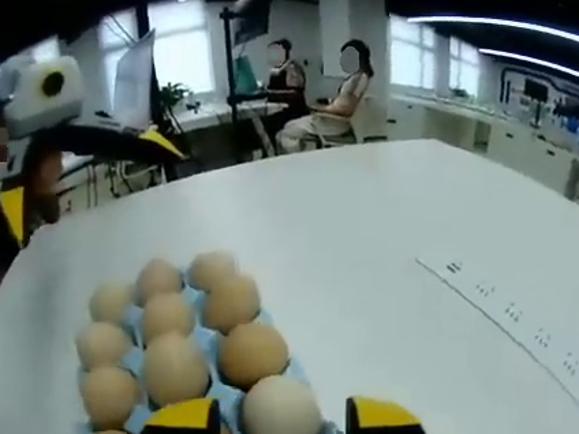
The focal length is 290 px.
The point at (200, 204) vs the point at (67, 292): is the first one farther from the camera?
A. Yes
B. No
A. Yes

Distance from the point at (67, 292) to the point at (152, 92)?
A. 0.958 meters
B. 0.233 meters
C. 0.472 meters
C. 0.472 meters

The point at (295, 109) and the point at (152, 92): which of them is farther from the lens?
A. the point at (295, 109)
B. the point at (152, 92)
A. the point at (295, 109)

